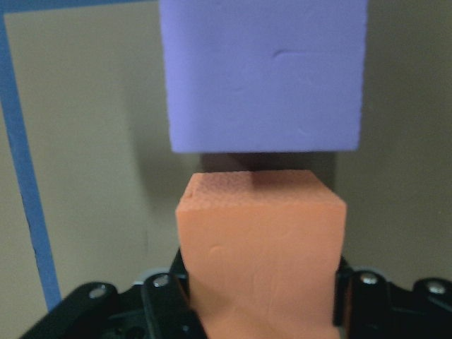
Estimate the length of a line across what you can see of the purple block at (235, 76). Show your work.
Physical size ≈ 5.8 cm
Endpoints: (165, 76), (362, 76)
Size in the image = 362 − 165 = 197 px
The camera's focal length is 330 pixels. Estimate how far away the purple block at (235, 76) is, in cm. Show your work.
Distance from the camera = focal length × physical size ÷ size in the image = 330 × 5.8 ÷ 197 = 9.7 cm
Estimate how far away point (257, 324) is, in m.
0.119
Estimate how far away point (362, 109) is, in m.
0.162
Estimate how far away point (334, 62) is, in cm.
9.7
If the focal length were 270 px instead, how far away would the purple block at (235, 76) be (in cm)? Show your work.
Distance from the camera = focal length × physical size ÷ size in the image = 270 × 5.8 ÷ 197 = 7.9 cm
